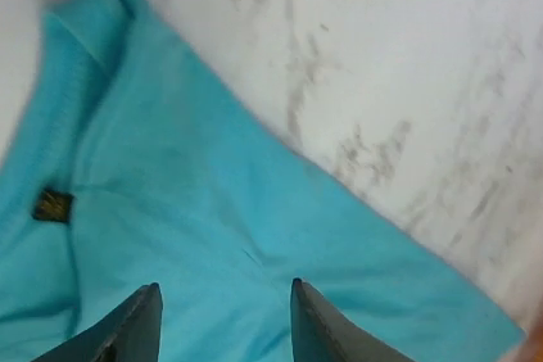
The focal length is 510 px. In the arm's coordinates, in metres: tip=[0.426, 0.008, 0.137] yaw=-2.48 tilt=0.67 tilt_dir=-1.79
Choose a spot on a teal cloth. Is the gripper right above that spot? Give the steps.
Teal cloth: pixel (197, 204)
Spot straight below the gripper: (92, 169)
Offset right in the picture ≈ 0.056 m
Offset up in the picture ≈ -0.032 m
Picture right, in the arm's axes = (cos(yaw), sin(yaw)) = (cos(-2.48), sin(-2.48)) = (-0.789, -0.614)
Picture up, in the arm's axes = (-sin(yaw), cos(yaw)) = (0.614, -0.789)
Move = offset right × picture right + offset up × picture up = 0.056 × (-0.789, -0.614) + (-0.032) × (0.614, -0.789) = (-0.064, -0.009) m
Target = tip + move = (0.426, 0.008) + (-0.064, -0.009) = (0.362, -0.001) m
Distance to move = √((-0.064)² + (-0.009)²) = 0.065 m
Lined up (within 0.02 m)? 0.065 ≥ 0.02, so no
